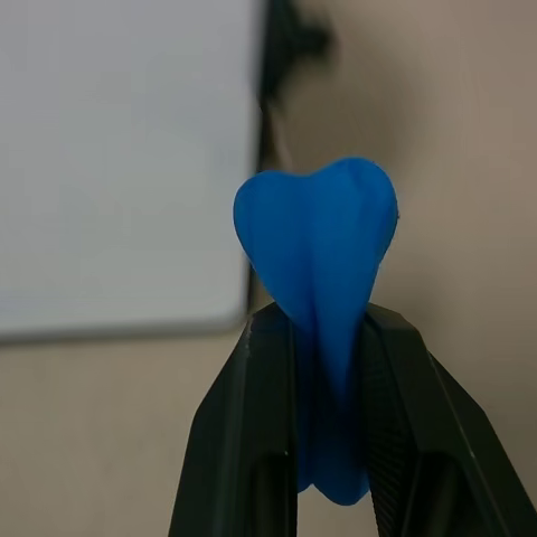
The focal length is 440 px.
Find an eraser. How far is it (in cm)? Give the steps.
Location: (318, 239)
Edges: (309, 175), (362, 495)
Apparent size = sqrt((362 - 309)^2 + (495 - 175)^2) = 324 px
True size: about 6.3 cm
Distance = focal length * true size / apparent size = 440 * 6.3 / 324 = 8.6 cm
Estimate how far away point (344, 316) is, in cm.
7.9
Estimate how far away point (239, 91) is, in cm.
14.6
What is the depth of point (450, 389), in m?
0.066
